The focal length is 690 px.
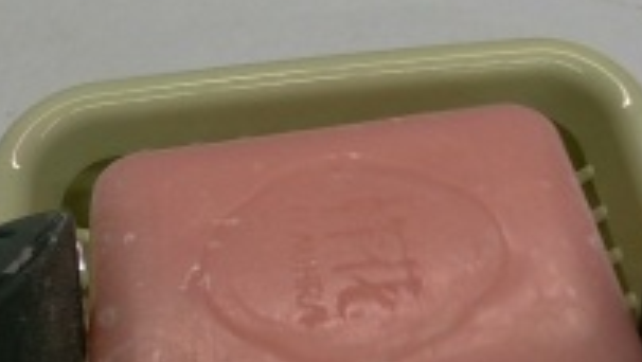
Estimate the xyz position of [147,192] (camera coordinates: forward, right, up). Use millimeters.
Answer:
(104, -26, -2)

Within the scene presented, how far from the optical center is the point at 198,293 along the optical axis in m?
0.097

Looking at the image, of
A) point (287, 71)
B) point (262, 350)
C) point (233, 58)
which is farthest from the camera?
point (233, 58)

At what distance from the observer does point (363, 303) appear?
0.097 meters

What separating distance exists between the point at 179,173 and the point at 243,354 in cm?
3.0

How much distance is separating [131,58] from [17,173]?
59 mm

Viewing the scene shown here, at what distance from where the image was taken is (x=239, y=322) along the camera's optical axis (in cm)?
9.5

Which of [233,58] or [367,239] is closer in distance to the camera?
[367,239]

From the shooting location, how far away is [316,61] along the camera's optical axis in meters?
0.131

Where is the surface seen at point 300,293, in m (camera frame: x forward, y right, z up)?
(0.098, -0.003, -0.016)

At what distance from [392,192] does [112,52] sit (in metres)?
0.098

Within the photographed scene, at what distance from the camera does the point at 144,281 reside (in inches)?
3.85

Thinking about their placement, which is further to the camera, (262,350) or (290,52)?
(290,52)

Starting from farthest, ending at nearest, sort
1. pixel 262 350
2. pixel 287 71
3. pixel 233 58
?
pixel 233 58
pixel 287 71
pixel 262 350

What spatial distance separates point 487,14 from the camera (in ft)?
0.592

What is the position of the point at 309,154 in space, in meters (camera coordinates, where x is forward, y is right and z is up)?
(0.107, -0.002, 0.004)

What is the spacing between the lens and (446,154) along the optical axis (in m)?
0.108

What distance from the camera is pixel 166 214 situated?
0.102m

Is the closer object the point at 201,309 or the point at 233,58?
the point at 201,309

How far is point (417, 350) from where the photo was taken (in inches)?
3.73
